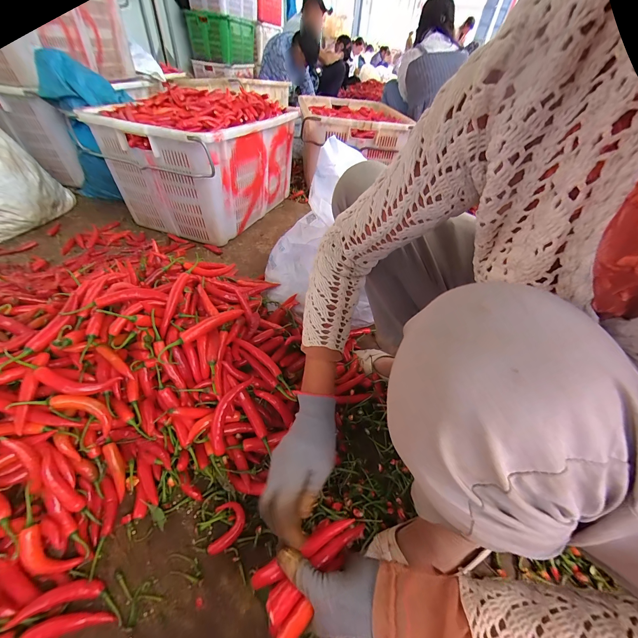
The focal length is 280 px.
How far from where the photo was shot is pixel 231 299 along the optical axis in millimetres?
581

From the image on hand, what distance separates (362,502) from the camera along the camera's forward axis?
1.472 ft

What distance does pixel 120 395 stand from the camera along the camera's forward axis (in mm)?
459

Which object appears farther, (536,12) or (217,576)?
(217,576)

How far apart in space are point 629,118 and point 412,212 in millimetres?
153

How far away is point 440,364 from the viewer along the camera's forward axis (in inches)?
5.29

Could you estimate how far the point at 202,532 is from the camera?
0.420 meters

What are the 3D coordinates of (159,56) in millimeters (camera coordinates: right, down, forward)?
(-970, -1596, 1698)

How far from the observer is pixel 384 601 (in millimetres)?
247

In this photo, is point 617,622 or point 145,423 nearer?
point 617,622

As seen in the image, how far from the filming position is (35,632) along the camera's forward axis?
12.63 inches

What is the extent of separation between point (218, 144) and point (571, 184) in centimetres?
81.4

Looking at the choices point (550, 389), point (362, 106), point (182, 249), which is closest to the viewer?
point (550, 389)

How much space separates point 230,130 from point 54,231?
26.57 inches

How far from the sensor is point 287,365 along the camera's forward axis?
1.750 feet

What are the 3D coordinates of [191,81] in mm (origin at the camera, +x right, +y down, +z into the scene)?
(-656, -1223, 1440)

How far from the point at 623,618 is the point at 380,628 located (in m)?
0.179

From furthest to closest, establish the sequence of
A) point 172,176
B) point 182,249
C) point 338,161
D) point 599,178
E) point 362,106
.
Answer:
point 362,106, point 182,249, point 172,176, point 338,161, point 599,178

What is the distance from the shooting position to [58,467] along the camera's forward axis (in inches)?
15.55

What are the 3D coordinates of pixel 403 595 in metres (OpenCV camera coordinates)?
(0.074, 0.243, 0.246)

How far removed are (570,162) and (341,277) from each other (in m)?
0.244

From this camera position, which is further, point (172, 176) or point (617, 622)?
point (172, 176)

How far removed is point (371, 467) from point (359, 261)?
372mm
